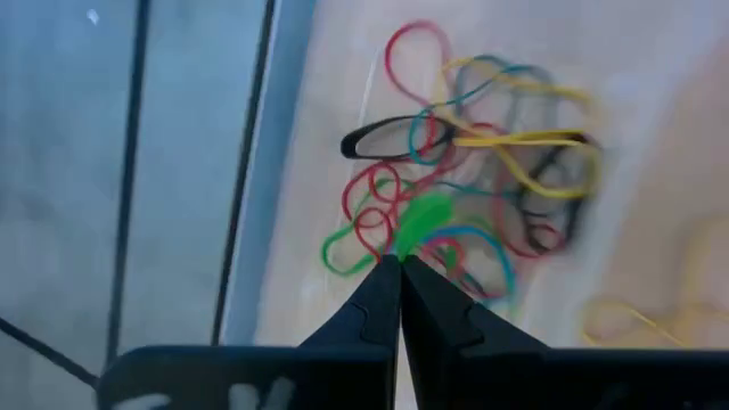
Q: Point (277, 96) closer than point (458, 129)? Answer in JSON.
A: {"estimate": false}
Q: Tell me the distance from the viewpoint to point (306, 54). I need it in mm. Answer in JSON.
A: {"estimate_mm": 224}
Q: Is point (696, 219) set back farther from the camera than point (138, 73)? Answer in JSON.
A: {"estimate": false}
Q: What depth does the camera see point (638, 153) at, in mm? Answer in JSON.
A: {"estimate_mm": 166}
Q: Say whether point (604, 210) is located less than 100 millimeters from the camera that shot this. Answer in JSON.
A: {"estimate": false}
